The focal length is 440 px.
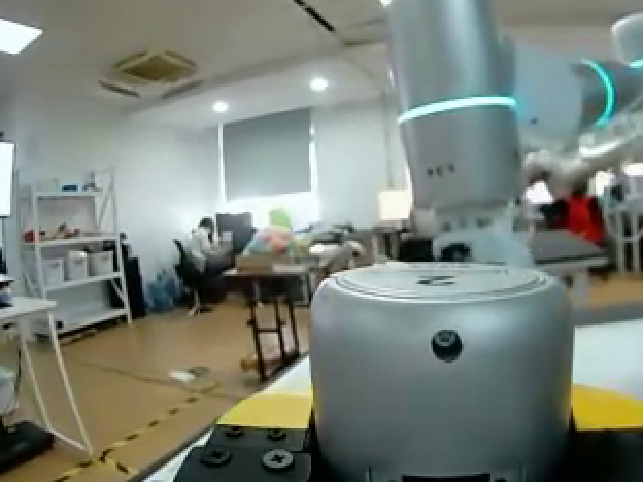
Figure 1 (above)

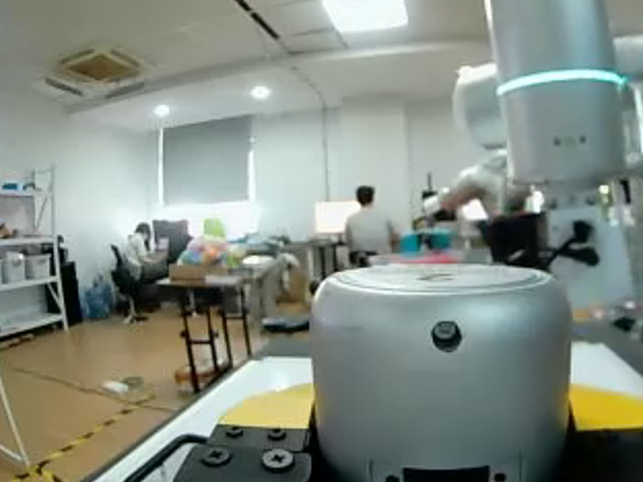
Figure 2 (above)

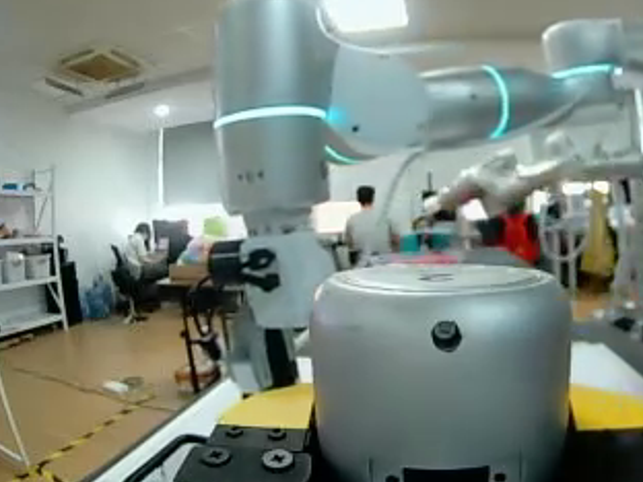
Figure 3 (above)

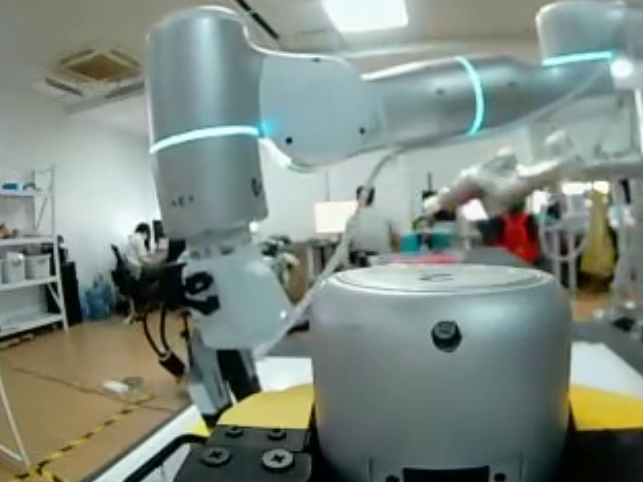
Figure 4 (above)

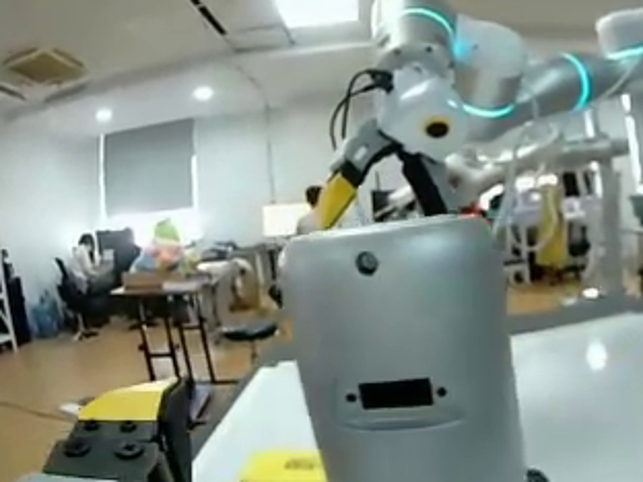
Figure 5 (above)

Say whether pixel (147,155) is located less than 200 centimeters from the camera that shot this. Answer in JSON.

{"result": false}

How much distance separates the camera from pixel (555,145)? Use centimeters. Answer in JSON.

{"result_cm": 140.6}

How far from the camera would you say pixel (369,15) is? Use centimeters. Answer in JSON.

{"result_cm": 325.7}

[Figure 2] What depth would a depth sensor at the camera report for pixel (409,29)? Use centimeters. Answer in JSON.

{"result_cm": 346.8}

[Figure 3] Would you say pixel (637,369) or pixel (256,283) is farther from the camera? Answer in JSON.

{"result": "pixel (637,369)"}

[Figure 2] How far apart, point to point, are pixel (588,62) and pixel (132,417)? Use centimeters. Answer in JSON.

{"result_cm": 259.8}

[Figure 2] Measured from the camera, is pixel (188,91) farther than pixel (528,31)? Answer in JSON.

{"result": true}

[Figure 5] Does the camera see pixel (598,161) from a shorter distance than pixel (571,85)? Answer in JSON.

{"result": false}

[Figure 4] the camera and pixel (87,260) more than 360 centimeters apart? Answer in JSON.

{"result": true}

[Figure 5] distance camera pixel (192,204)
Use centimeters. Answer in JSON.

{"result_cm": 480.7}

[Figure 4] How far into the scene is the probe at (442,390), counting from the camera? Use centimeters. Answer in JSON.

{"result_cm": 6.9}

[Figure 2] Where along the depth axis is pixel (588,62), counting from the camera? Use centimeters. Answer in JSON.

{"result_cm": 24.3}

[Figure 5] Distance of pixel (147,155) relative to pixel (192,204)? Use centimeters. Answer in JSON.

{"result_cm": 86.8}

